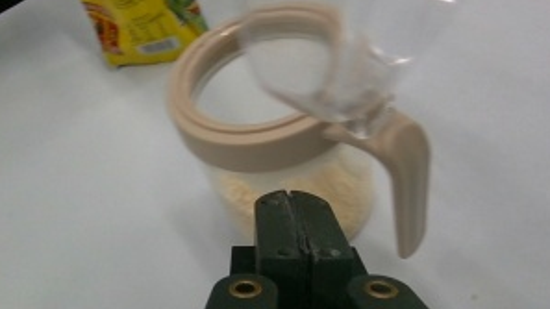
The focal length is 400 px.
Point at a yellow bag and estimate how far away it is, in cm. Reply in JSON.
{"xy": [143, 15], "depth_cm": 29.1}
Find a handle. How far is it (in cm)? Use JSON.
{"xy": [397, 145], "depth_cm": 12.2}
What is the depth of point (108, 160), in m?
0.287
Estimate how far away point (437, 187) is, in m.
0.209
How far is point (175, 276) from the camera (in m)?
0.220
